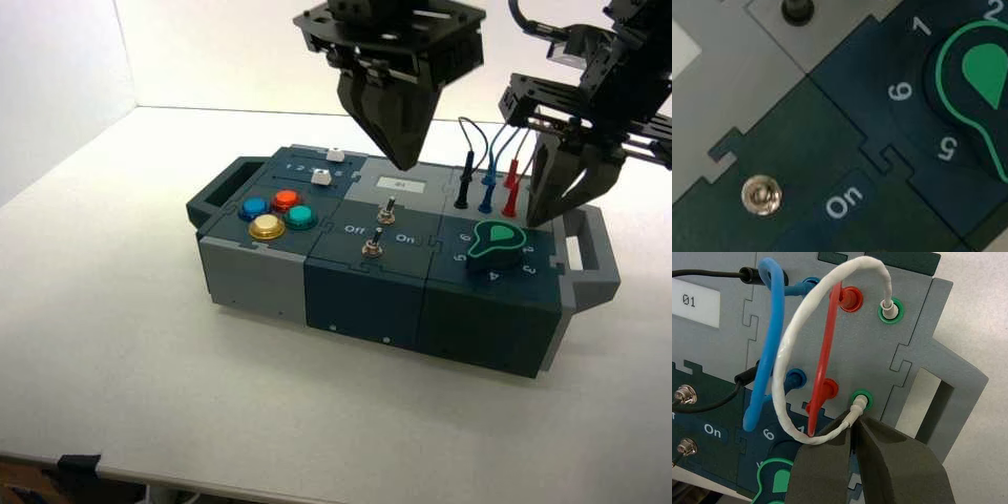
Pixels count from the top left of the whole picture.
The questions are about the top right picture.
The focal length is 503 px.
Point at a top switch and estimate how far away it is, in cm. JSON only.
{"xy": [761, 197], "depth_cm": 21.7}
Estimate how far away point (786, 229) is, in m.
0.220
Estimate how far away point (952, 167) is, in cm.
22.1
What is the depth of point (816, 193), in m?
0.219
